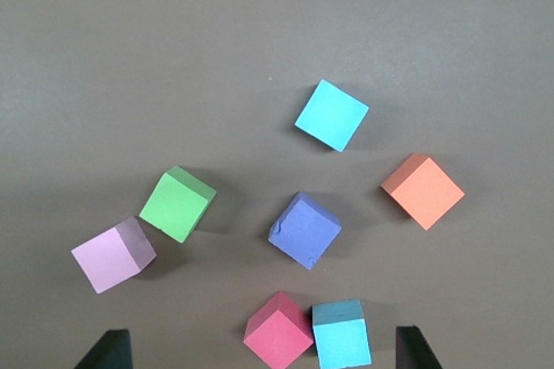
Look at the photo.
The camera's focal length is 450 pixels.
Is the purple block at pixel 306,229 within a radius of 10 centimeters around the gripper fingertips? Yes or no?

no

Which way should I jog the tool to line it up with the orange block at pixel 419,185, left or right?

right

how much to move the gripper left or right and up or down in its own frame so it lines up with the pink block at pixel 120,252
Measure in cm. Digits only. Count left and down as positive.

[18.4, 7.4]

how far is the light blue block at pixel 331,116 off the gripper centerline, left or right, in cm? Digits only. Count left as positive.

-5.5

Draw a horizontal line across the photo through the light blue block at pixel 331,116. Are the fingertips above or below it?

below

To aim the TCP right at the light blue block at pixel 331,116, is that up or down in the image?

up

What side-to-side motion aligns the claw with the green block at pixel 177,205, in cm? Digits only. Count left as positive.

11.7

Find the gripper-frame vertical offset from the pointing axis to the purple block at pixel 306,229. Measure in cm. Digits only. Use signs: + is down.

4.7

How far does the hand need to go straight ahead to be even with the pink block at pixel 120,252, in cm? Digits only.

34.3

